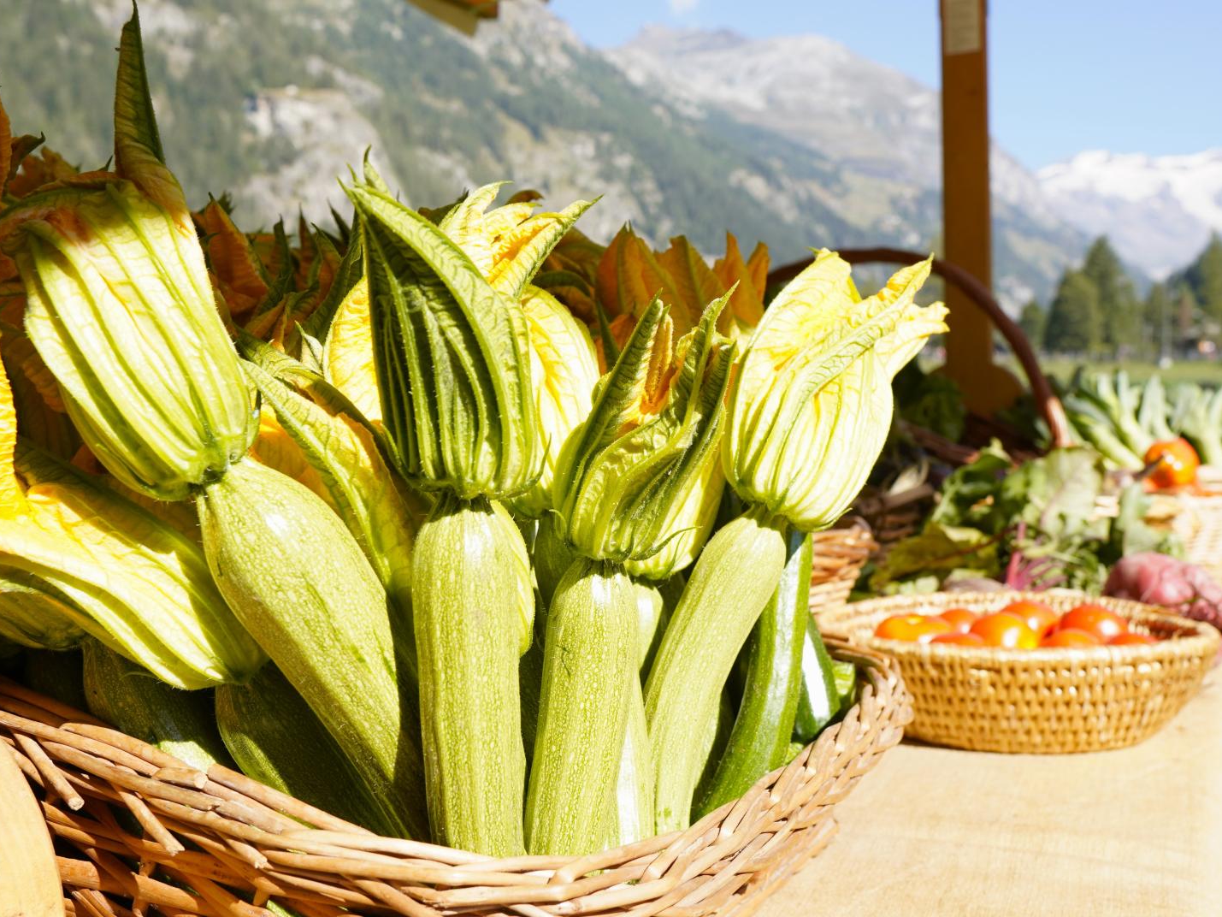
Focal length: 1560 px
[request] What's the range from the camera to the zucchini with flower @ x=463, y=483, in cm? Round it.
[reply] It's roughly 57 cm from the lens.
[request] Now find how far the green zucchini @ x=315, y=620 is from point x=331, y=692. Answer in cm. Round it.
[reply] They're about 3 cm apart.
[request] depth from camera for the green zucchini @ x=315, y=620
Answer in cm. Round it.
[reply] It's 58 cm away.
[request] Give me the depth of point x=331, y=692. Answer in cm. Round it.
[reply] I'd estimate 59 cm.
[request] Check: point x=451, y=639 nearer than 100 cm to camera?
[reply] Yes
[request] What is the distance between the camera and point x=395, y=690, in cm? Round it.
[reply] 60 cm, roughly.
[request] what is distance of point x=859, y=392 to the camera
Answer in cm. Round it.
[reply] About 63 cm.
